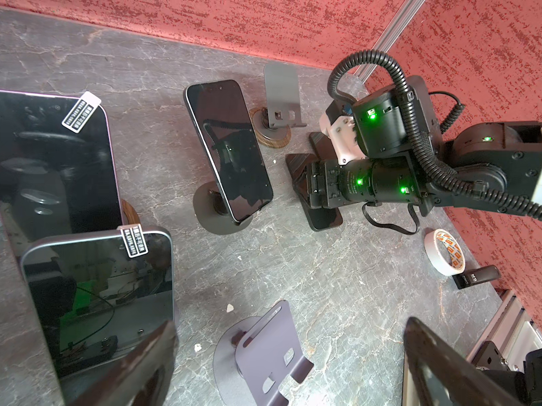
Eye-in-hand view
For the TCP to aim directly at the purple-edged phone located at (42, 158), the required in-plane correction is 18.1 centimeters to the left and 3.9 centimeters up.
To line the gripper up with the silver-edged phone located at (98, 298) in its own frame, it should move 12.1 centimeters to the left and 2.9 centimeters down.
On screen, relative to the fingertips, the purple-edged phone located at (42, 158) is higher.
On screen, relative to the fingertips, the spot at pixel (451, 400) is lower.
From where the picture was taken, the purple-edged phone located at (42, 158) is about 16.8 centimeters away.
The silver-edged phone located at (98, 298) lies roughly 13.2 centimeters from the fingertips.
